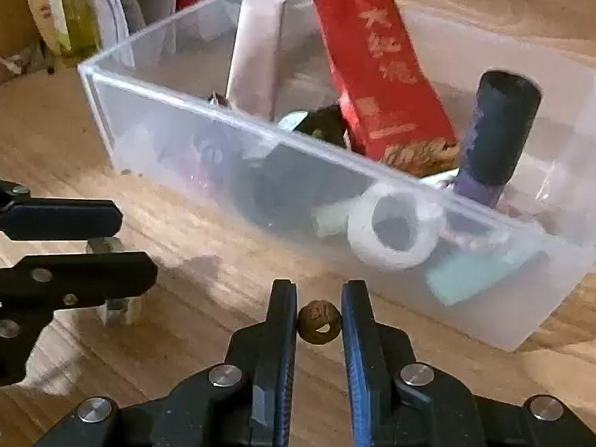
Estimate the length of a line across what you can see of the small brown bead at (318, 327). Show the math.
Real span ~ 1.4 cm
Edges: (317, 344), (321, 299)
Span in the image = sqrt((321 - 317)**2 + (344 - 299)**2) = 45 px
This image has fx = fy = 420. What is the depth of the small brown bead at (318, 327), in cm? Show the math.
Depth = focal length * real span / span in the image = 420 * 1.4 / 45 = 13.1 cm
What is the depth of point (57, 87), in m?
0.348
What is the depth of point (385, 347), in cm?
9.2
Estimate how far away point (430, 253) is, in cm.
15.1
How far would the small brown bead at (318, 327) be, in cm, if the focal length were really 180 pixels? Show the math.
Depth = focal length * real span / span in the image = 180 * 1.4 / 45 = 5.6 cm
